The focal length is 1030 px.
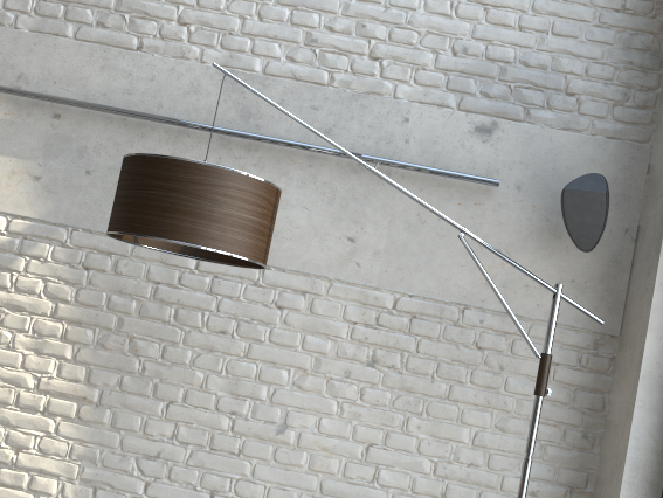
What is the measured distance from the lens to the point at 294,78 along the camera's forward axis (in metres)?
4.32

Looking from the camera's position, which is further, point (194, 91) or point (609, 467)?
point (194, 91)

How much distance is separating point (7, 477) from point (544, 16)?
290cm

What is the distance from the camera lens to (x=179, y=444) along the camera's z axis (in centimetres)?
415

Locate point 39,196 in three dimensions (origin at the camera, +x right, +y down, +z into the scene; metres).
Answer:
(-1.22, -0.22, 4.25)

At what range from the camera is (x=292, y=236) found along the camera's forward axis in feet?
13.9

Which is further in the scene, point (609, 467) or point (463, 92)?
point (463, 92)

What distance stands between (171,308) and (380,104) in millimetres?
1205

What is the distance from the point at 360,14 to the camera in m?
4.34

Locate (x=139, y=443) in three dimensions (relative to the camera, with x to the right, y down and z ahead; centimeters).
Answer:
(-78, 79, 415)

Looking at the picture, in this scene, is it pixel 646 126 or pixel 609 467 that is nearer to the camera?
pixel 609 467

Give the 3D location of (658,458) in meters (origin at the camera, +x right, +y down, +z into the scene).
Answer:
(1.17, 0.76, 3.83)

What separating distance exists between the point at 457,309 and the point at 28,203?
1823mm

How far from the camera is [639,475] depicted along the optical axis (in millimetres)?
3824

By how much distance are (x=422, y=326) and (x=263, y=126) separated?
3.44 ft

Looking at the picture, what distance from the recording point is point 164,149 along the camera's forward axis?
4275 mm

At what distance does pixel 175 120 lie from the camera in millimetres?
4231

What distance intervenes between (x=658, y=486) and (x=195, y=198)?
6.49 ft

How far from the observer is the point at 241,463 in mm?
4146

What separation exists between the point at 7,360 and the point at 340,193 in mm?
1533

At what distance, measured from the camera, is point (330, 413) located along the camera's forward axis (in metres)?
4.17
